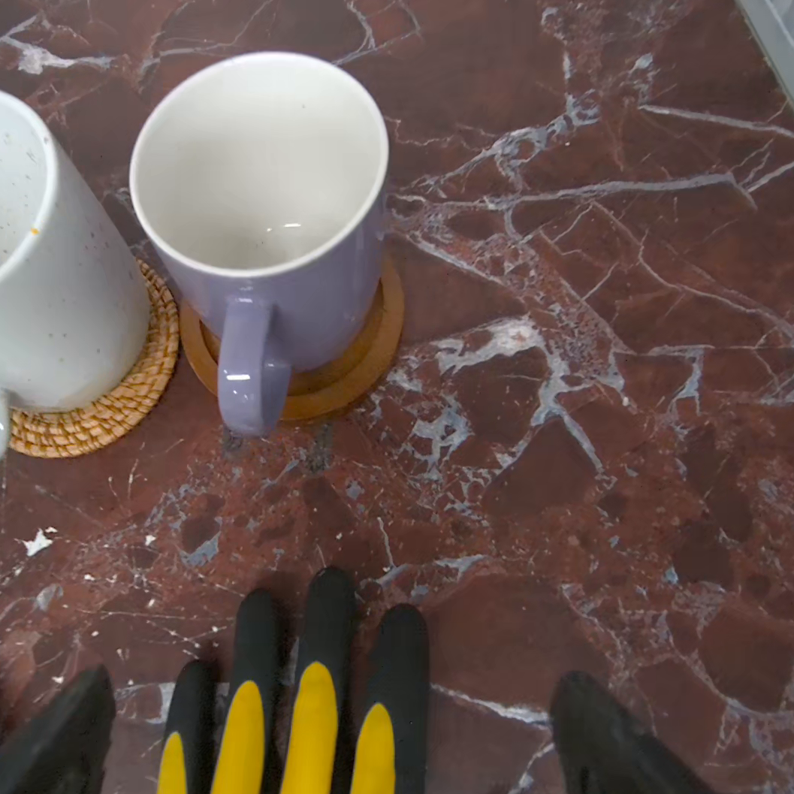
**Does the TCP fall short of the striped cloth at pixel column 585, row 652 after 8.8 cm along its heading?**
I don't see any striped cloth in this image.

